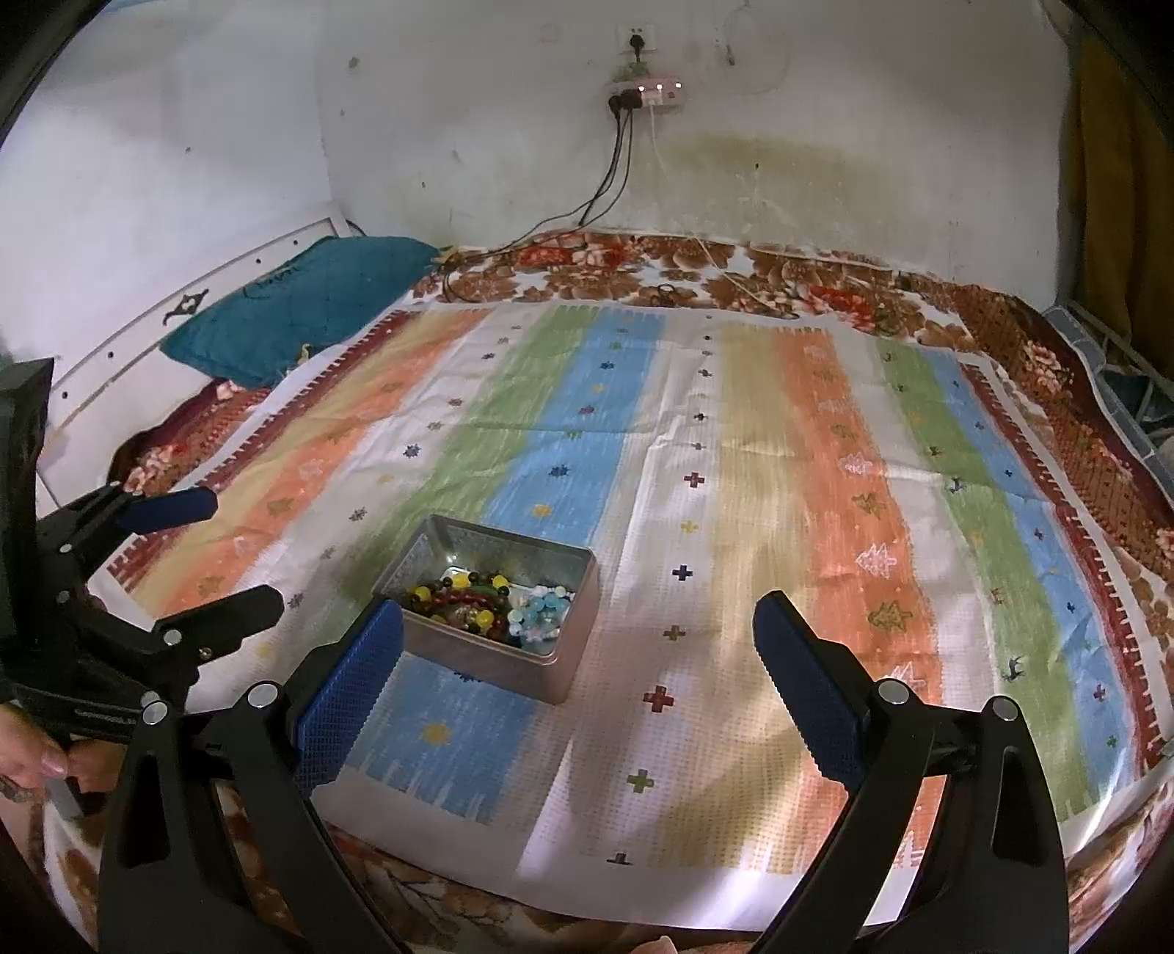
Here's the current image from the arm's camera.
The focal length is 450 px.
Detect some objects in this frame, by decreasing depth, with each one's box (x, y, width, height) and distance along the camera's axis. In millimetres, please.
- teal pillow: [161, 236, 276, 152]; 706 mm
- striped cloth: [112, 303, 1062, 626]; 459 mm
- gray metal box: [376, 514, 223, 190]; 361 mm

